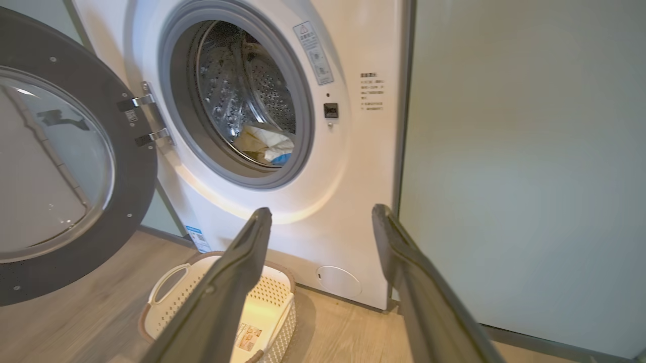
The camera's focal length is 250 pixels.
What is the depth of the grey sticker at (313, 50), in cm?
30.9
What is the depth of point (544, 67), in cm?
22.8
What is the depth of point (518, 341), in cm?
48.1
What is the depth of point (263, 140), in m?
0.69
